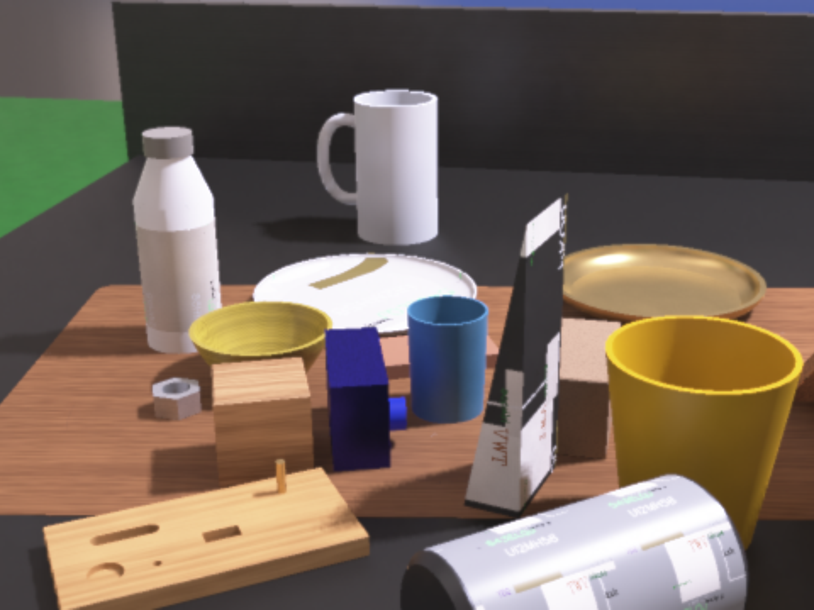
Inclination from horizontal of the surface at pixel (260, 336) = 57°
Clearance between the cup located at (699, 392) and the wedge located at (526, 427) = 0.032 m
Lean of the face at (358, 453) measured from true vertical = 0°
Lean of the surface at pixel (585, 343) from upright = 90°
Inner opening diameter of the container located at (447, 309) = 0.043 m
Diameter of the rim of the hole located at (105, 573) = 0.016 m
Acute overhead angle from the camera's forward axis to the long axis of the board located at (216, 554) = 68°
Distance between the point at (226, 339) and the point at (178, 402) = 0.078 m
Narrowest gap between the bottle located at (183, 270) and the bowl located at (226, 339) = 0.018 m
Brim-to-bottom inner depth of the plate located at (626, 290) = 0.013 m
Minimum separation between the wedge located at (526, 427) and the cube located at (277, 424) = 0.081 m
